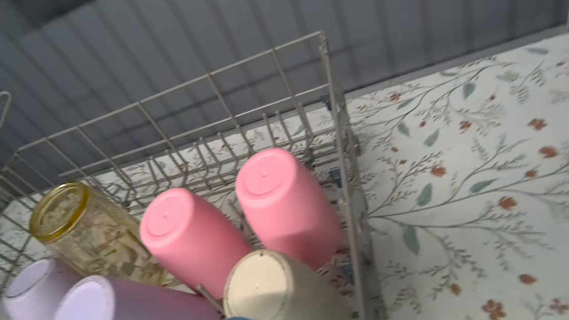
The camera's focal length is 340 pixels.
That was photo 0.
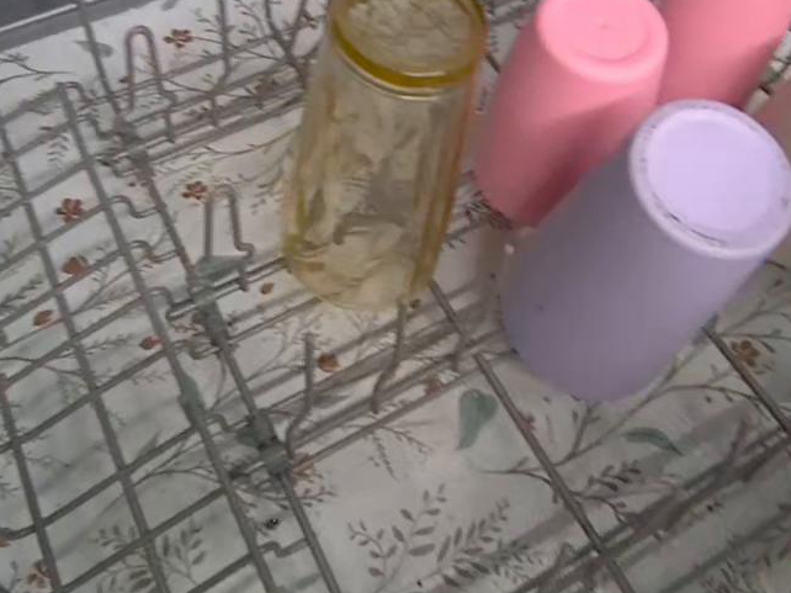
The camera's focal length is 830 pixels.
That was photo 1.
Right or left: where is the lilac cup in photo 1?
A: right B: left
A
